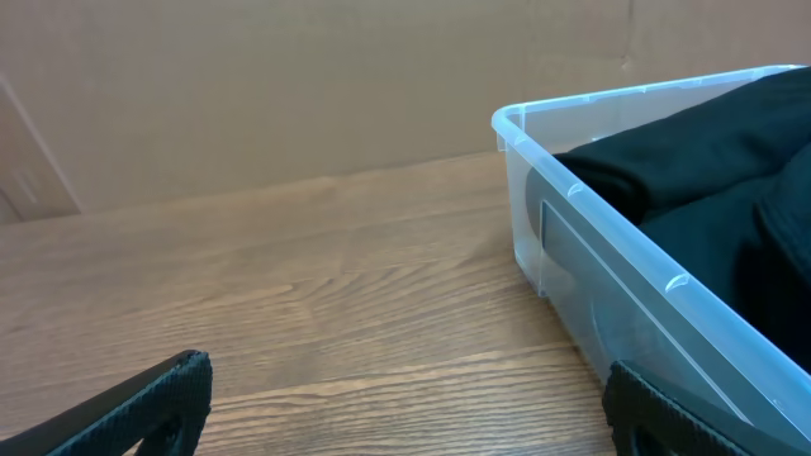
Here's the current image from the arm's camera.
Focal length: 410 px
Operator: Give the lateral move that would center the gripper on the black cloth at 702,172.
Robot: right 16.5 centimetres
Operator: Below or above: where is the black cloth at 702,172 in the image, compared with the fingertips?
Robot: above
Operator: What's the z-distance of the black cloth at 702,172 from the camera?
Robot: 22.6 centimetres
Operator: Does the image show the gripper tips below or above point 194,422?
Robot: above
